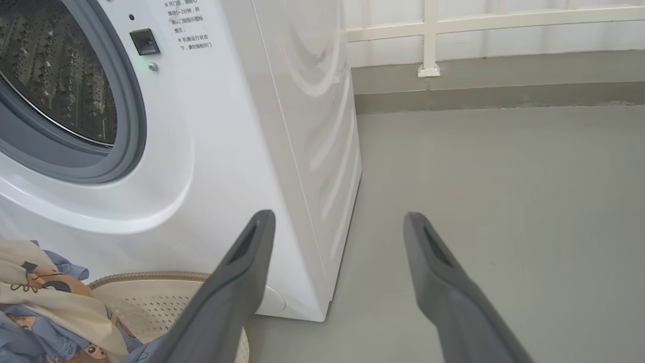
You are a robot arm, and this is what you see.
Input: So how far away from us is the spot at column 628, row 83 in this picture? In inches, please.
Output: Approximately 33.0 inches
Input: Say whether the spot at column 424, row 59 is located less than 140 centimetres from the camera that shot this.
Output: Yes
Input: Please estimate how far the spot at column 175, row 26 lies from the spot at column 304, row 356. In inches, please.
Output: Approximately 18.4 inches
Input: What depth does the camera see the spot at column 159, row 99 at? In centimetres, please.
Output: Approximately 33.0 centimetres
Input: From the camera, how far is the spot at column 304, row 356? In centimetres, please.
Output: Approximately 50.8 centimetres
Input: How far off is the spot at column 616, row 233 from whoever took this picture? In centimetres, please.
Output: Approximately 56.9 centimetres
